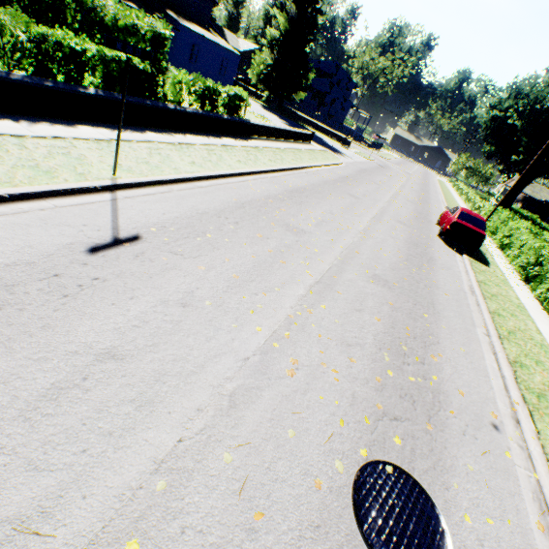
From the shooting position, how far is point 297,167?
15192 mm

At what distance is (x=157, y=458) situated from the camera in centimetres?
273

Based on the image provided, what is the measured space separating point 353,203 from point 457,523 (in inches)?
488

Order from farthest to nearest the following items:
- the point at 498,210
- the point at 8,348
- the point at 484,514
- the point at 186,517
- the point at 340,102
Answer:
the point at 340,102 > the point at 498,210 > the point at 484,514 > the point at 8,348 > the point at 186,517

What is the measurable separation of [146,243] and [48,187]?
1.88 metres

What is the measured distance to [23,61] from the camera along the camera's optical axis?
8.36 m

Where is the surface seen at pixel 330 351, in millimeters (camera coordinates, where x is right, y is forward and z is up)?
(894, 4835, -1228)

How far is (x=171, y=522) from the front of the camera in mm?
2402

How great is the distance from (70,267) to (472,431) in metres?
6.28

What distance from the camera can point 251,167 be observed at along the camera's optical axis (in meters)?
11.6

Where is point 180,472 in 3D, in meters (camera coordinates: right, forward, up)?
(-0.82, 2.71, -1.74)

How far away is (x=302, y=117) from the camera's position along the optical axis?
38.3m

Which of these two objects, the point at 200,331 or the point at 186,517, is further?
the point at 200,331

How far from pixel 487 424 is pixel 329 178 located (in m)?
14.0

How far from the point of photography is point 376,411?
4.15 metres

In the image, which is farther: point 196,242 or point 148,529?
point 196,242

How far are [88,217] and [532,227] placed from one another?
107ft

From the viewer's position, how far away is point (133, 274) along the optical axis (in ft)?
15.0

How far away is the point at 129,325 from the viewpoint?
12.5ft

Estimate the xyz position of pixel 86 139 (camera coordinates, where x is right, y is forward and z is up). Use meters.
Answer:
(-4.48, 7.70, 3.21)

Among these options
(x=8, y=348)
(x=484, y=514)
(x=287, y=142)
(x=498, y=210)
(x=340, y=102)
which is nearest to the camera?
(x=8, y=348)

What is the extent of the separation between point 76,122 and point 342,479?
995 cm

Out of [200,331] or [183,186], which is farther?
[183,186]
